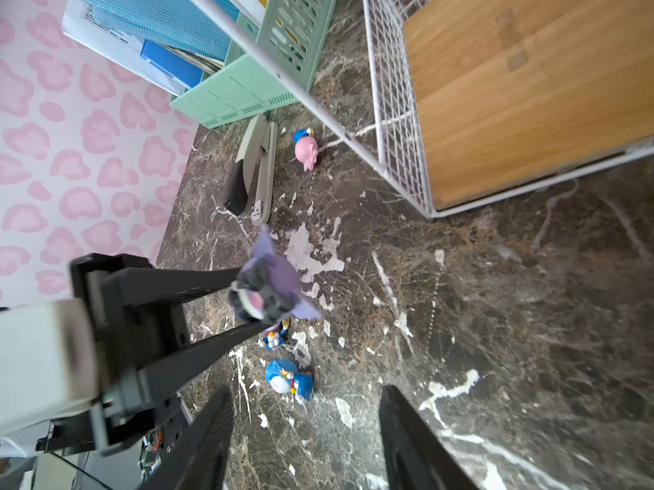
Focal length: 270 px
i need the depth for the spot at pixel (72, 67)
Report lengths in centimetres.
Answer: around 49.9 centimetres
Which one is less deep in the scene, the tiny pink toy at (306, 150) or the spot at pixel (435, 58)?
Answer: the spot at pixel (435, 58)
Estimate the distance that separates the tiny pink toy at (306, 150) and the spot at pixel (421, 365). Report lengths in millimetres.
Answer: around 233 millimetres
